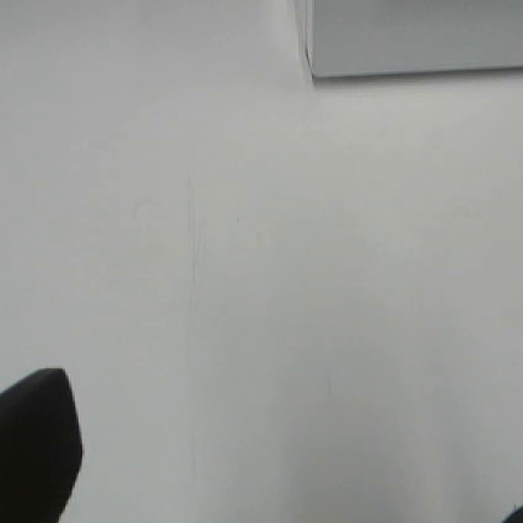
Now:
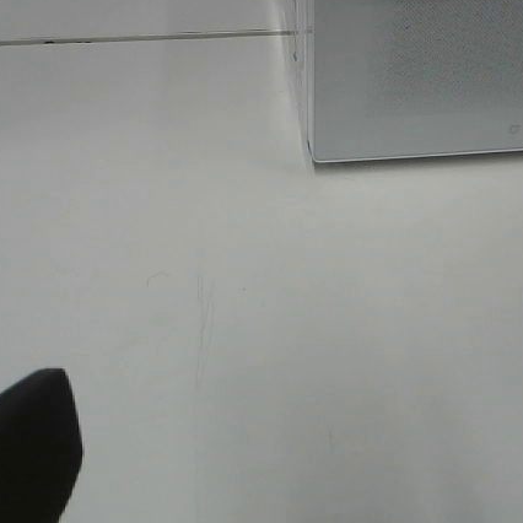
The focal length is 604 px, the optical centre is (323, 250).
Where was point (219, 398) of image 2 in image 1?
[210, 335]
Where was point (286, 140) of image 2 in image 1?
[283, 49]
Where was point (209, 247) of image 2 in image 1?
[199, 170]
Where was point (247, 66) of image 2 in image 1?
out of view
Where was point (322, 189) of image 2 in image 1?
[322, 107]
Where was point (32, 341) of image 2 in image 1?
[10, 270]
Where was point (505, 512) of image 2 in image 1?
[505, 457]
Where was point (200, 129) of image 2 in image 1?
[188, 34]
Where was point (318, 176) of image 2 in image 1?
[318, 91]
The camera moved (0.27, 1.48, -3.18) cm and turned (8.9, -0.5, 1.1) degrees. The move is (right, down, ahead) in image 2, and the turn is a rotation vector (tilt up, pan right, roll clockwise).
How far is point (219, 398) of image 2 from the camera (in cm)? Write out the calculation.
Match in image 1: (210, 335)
Lens distortion: small
Corrected for the turn = (210, 335) rotated by (-8.9, 0.5, -1.1) degrees = (214, 436)
Disparity in y = 436 − 398 = 38 px
Pixels from centre = 436 − 250 = 186 px
Depth = (focal length × move down − pixels from centre × move ahead) ÷ disparity = (604 × 1.48 − 186 × (-3.18)) ÷ 38 = (893.92 − (-591.48)) ÷ 38 = 1485.4 ÷ 38 = 39.1 cm
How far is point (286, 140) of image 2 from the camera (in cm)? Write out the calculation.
Match in image 1: (283, 49)
Lens distortion: small
Corrected for the turn = (283, 49) rotated by (-8.9, 0.5, -1.1) degrees = (287, 150)
Disparity in y = 150 − 140 = 10 px
Pixels from centre = 150 − 250 = -100 px
Depth = (focal length × move down − pixels from centre × move ahead) ÷ disparity = (604 × 1.48 − (-100) × (-3.18)) ÷ 10 = (893.92 − 318) ÷ 10 = 575.92 ÷ 10 = 57.6 cm
